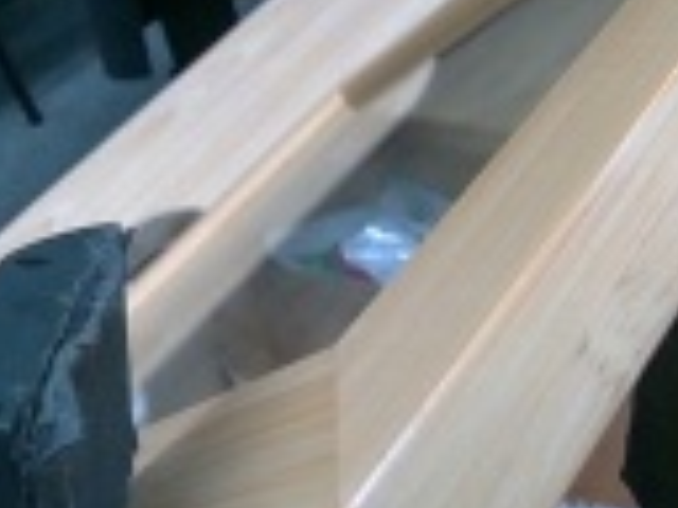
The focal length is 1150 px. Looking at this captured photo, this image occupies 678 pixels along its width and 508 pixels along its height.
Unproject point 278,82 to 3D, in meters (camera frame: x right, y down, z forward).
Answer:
(-0.030, -0.082, 0.562)

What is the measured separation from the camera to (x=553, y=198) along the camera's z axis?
9.0 centimetres

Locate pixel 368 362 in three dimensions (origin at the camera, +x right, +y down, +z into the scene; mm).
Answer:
(2, 9, 90)

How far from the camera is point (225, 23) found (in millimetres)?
1623

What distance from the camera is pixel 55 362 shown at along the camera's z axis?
8.4cm

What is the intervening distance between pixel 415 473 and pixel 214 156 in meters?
0.458

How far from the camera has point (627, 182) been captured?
3.50 inches

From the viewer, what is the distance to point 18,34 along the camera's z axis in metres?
2.283

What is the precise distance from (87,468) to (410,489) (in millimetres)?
27

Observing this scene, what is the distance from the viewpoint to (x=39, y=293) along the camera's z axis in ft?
0.311

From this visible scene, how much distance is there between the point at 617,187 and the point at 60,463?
4.6 cm

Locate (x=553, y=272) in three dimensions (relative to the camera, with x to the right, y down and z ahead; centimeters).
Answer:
(1.5, 0.1, 8.2)

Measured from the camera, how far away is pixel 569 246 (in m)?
0.084

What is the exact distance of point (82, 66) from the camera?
2.120 metres

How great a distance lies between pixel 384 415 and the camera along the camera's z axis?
0.257 feet

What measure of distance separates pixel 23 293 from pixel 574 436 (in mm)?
46
